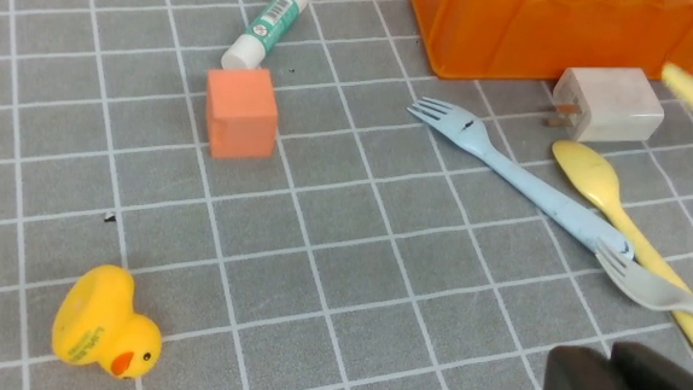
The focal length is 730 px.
To protect a centred gripper from the yellow duck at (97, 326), on which side should a bumper pad go, right or left?
left

After a quarter turn to the right, which edge would the yellow duck be closer to, the top or bottom?
top

